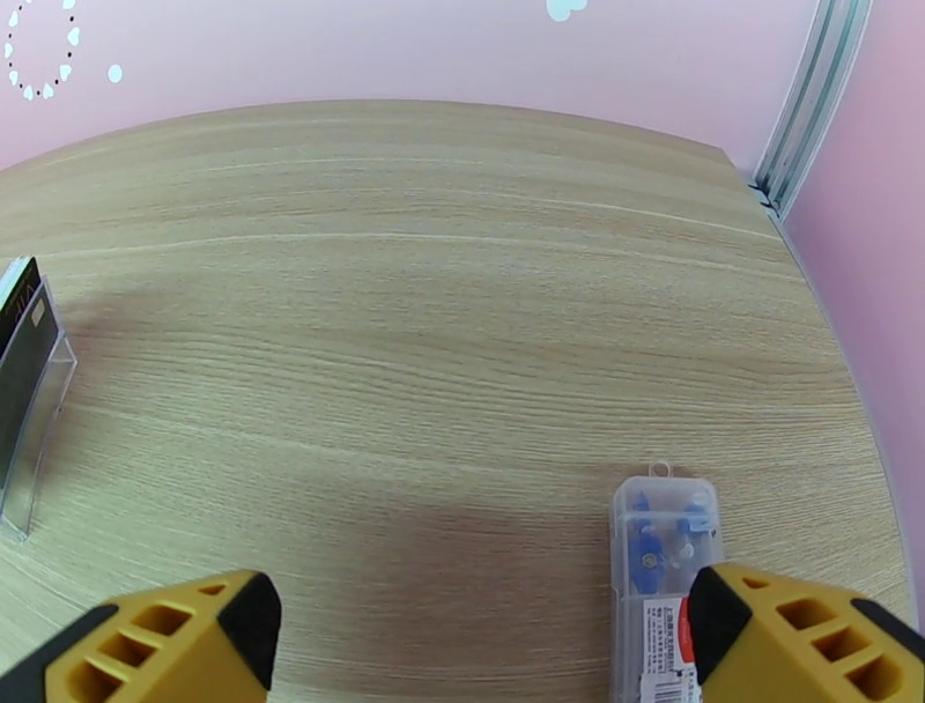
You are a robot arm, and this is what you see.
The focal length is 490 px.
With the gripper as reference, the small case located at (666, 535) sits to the right.
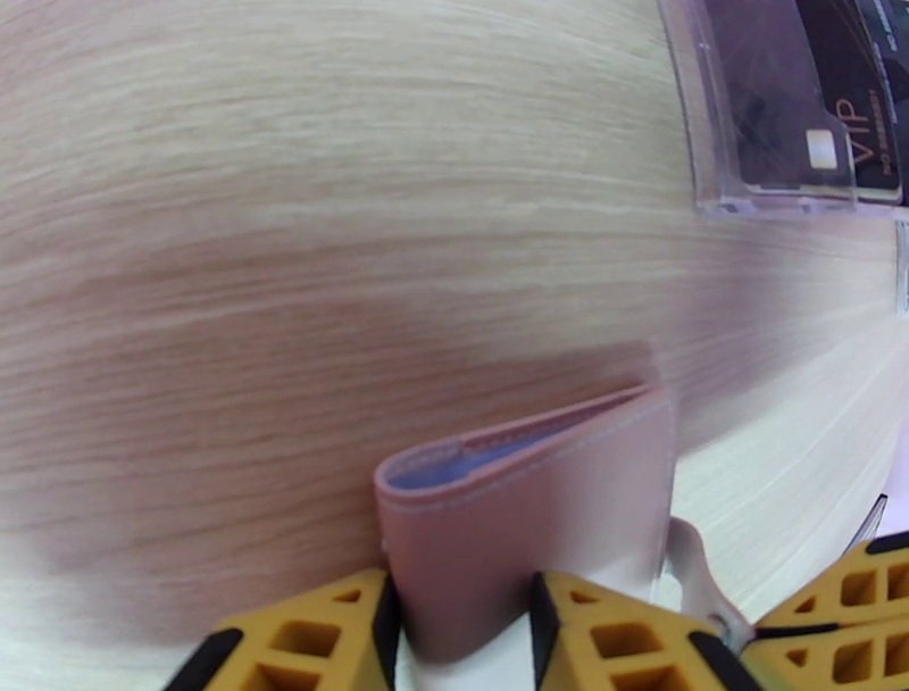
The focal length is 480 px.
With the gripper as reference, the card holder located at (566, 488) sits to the right.
